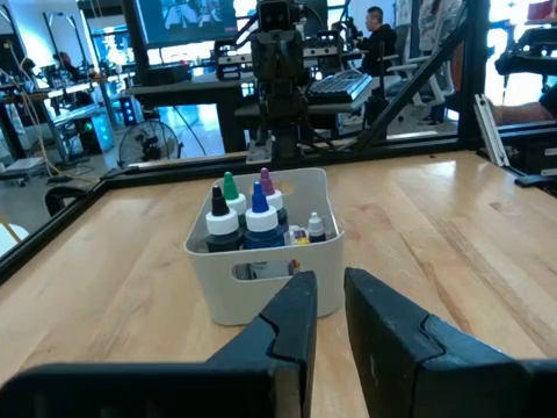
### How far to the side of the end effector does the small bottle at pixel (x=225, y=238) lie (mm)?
Left: 67 mm.

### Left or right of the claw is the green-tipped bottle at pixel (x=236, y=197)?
Left.

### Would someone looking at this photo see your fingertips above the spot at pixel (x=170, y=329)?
Yes.

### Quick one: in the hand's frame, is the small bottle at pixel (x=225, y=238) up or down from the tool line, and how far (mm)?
Down: 74 mm.

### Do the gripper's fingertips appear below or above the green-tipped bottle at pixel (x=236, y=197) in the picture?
Below.

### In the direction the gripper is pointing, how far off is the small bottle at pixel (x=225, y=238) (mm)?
197 mm.

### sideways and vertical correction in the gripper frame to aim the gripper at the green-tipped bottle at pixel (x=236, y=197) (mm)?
Left: 63 mm; down: 50 mm.

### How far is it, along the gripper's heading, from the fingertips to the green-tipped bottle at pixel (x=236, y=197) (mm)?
235 mm.

